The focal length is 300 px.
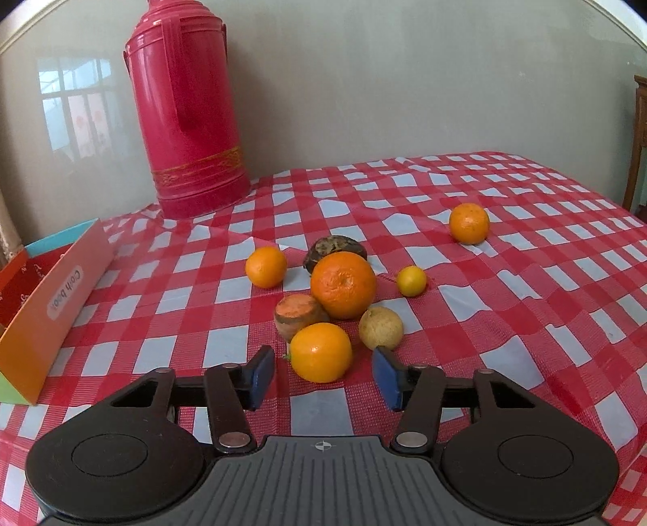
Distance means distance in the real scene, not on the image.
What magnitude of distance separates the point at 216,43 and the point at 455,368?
1.475ft

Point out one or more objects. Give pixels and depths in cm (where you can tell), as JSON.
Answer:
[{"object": "orange cardboard box", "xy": [48, 307]}, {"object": "lone orange", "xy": [469, 223], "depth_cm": 23.9}, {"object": "red checked tablecloth", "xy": [525, 291], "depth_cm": 19.0}, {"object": "tall red thermos", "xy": [188, 109], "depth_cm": 30.2}, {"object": "pale round fruit", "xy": [381, 327], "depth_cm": 15.8}, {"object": "dark fruit", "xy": [333, 247]}]

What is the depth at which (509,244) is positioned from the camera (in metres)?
0.24

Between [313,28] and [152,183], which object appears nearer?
[313,28]

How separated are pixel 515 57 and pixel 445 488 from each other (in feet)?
2.49

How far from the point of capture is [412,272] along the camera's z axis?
0.20 metres

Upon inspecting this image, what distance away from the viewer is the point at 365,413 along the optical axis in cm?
14.0

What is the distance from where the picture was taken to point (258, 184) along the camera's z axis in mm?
466

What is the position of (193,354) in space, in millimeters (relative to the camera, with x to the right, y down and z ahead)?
(-86, 50, 183)

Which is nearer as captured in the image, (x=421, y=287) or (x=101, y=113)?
(x=421, y=287)

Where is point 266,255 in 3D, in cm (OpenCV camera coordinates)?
(-4.2, -1.8, 22.2)

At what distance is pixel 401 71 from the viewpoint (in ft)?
1.44

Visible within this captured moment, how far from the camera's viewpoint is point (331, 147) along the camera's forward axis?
50.6 cm

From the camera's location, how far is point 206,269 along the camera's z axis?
0.27 metres

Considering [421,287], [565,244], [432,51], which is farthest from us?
[432,51]

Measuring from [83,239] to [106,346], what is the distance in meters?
0.14

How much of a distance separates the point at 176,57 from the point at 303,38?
244 millimetres

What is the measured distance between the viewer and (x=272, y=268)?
8.67 inches
